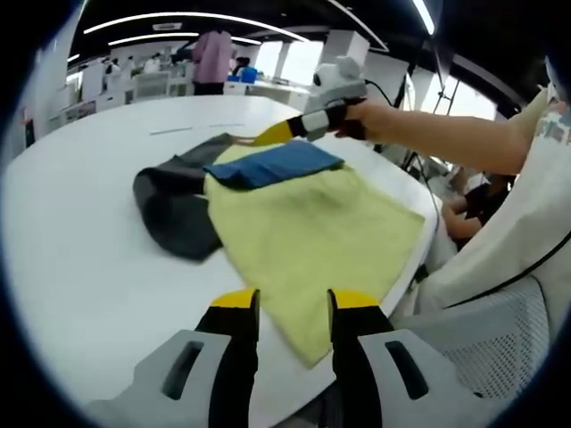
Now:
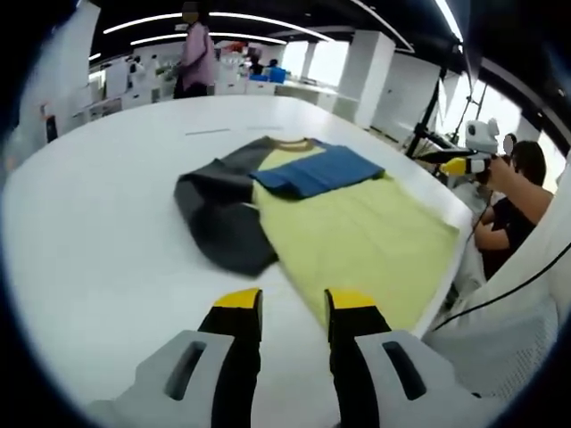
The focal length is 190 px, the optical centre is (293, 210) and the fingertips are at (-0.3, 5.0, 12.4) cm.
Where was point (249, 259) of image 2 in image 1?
[196, 245]
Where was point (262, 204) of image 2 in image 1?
[212, 195]
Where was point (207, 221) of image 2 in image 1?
[160, 212]
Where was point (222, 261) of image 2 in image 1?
[171, 248]
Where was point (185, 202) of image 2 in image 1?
[140, 194]
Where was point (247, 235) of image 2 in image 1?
[195, 224]
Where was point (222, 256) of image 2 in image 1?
[171, 243]
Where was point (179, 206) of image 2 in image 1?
[136, 199]
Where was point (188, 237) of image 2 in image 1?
[143, 228]
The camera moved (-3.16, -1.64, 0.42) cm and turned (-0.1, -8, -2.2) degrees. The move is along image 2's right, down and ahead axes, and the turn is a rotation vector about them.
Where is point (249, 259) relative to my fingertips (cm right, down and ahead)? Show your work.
In image 1: (196, 245)
Lens distortion: too large to triangulate
Estimated depth ~ 18.1 cm
Right of the camera ~ -4.4 cm
Down from the camera ~ 4.8 cm
From the fingertips = (right, down, depth) - fingertips = (-4.4, 4.8, 18.1) - (-0.3, 5.0, 12.4) = (-4.1, -0.2, 5.7) cm
Between the fingers? no
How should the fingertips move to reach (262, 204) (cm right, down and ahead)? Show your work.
In image 1: (212, 195)
Lens distortion: too large to triangulate
Estimated depth ~ 23.8 cm
Right of the camera = (x - centre x) * depth / focal length = (262 - 293) * 23.8 / 190 = -3.9 cm
Down from the camera = (y - centre y) * depth / focal length = (204 - 210) * 23.8 / 190 = -0.8 cm
From the fingertips = (right, down, depth) - fingertips = (-3.9, -0.8, 23.8) - (-0.3, 5.0, 12.4) = (-3.6, -5.8, 11.4) cm
Between the fingers? no
